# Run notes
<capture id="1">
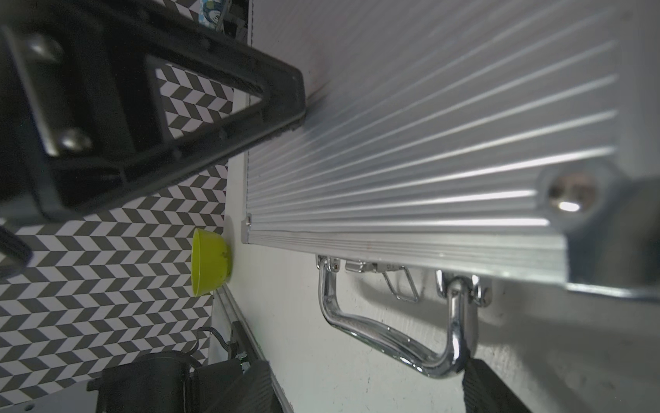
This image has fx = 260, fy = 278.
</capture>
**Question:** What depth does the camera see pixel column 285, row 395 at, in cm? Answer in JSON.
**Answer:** {"value_cm": 25.2}

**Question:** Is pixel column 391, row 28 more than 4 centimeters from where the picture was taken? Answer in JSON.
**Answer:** {"value": true}

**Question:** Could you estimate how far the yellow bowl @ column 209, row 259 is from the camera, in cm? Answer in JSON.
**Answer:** {"value_cm": 43.3}

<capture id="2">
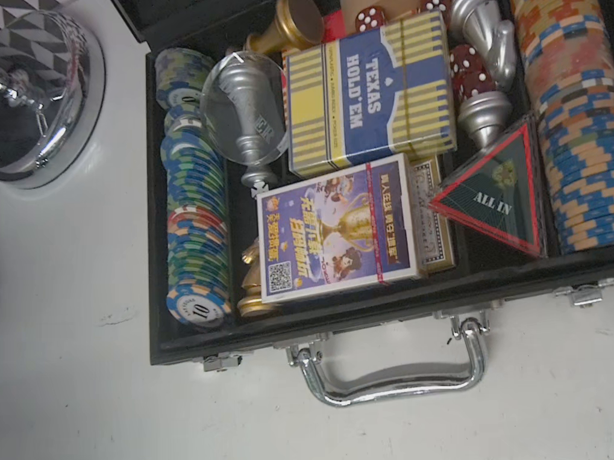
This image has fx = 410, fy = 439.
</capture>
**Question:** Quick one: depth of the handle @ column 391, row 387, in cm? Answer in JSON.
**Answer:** {"value_cm": 20.4}

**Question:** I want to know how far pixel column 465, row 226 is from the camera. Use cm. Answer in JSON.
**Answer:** {"value_cm": 18.9}

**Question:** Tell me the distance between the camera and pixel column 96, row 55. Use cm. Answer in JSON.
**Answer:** {"value_cm": 37.5}

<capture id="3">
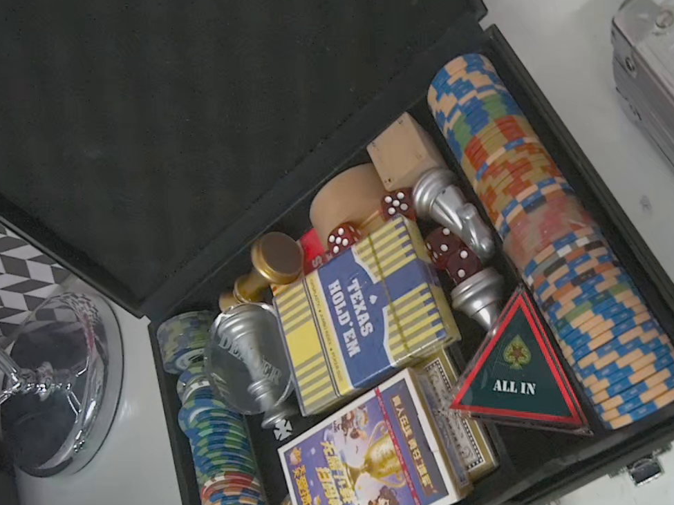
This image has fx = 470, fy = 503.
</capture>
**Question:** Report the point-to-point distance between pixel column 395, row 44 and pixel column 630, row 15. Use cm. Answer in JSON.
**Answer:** {"value_cm": 11.4}

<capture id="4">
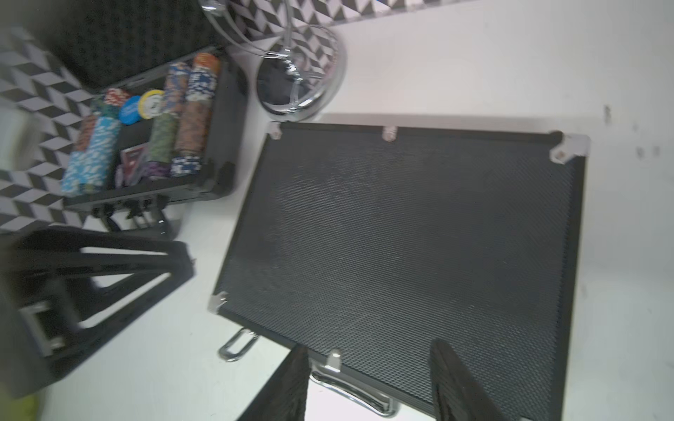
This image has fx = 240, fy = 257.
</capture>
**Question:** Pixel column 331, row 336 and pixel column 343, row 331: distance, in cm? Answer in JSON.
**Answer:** {"value_cm": 1.2}

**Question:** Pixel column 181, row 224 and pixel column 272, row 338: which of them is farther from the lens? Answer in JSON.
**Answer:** {"value": "pixel column 181, row 224"}

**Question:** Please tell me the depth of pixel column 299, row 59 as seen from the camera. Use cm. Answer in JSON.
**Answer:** {"value_cm": 33.9}

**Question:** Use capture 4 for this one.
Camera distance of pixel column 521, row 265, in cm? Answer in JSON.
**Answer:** {"value_cm": 17.3}

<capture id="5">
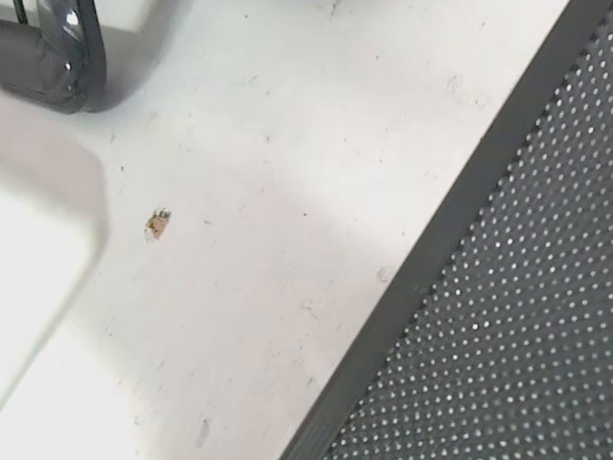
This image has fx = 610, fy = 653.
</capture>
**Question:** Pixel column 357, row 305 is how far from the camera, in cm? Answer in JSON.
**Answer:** {"value_cm": 18.2}

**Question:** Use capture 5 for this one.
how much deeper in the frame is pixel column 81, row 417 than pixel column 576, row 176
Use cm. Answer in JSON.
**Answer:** {"value_cm": 11.7}

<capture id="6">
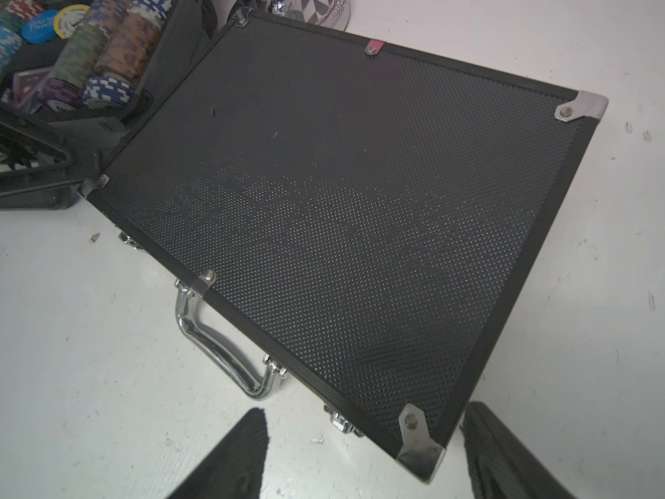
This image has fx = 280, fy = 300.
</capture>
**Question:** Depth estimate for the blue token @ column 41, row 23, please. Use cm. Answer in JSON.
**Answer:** {"value_cm": 35.5}

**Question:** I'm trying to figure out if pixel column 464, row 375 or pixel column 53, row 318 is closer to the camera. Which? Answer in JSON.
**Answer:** {"value": "pixel column 464, row 375"}

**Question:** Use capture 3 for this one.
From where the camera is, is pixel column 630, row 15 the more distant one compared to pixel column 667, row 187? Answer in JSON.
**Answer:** {"value": false}

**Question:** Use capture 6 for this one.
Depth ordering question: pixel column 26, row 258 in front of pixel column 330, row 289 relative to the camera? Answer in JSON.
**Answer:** {"value": false}

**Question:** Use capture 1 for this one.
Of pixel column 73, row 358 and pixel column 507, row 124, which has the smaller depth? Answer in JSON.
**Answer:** {"value": "pixel column 507, row 124"}

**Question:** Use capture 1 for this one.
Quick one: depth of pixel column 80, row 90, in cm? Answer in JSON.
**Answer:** {"value_cm": 8.2}

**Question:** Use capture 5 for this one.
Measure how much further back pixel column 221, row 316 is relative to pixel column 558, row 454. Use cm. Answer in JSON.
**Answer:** {"value_cm": 11.6}

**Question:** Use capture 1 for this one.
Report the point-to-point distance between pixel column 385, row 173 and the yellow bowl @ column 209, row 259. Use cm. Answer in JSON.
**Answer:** {"value_cm": 42.6}

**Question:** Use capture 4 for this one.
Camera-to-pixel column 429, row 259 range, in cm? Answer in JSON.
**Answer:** {"value_cm": 19.7}

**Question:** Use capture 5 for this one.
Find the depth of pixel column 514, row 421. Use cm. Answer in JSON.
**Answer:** {"value_cm": 9.5}

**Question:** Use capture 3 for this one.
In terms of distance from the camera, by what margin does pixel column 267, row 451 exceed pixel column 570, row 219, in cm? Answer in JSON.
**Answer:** {"value_cm": 9.5}

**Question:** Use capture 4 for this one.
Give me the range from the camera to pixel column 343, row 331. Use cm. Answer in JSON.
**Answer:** {"value_cm": 20.5}

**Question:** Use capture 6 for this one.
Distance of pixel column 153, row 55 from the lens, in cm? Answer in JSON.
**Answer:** {"value_cm": 28.1}

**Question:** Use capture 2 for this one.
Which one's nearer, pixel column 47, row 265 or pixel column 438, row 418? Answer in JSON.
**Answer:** {"value": "pixel column 438, row 418"}

